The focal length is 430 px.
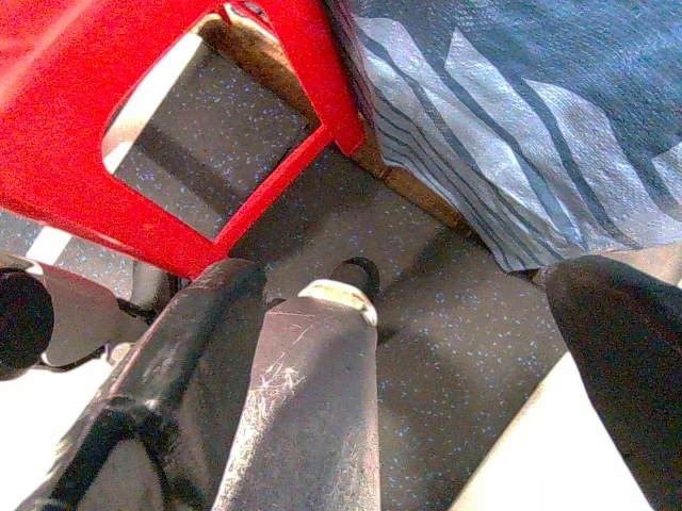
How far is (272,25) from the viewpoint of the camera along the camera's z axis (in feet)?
1.093

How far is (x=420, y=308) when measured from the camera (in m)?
0.600

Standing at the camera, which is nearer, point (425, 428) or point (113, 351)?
point (113, 351)

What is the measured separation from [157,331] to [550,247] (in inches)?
15.44

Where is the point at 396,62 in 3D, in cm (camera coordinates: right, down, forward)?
(4.1, -13.8, 31.4)

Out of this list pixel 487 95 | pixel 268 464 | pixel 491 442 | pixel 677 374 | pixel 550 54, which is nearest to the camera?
pixel 677 374

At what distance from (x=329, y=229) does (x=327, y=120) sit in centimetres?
16.4

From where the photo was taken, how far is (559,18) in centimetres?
19.2

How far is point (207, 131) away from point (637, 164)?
0.556 m

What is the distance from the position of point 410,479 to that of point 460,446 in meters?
0.085

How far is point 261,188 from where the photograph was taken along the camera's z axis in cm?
51.4

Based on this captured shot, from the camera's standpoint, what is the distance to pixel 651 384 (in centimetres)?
6.9

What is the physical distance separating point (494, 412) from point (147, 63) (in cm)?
57.6

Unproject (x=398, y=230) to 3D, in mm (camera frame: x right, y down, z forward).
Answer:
(79, -28, 604)

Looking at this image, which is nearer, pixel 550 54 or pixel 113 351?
pixel 550 54

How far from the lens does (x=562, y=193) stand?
0.306m

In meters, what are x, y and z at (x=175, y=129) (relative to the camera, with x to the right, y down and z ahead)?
(-0.247, -0.181, 0.640)

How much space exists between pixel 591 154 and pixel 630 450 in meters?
0.219

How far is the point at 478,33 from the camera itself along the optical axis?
23.1cm

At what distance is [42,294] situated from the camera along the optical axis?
34.3 centimetres

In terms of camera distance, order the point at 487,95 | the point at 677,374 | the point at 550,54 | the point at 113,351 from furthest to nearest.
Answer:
the point at 113,351
the point at 487,95
the point at 550,54
the point at 677,374

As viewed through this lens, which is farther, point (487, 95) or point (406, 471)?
point (406, 471)

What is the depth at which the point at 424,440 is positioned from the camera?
60.3 cm
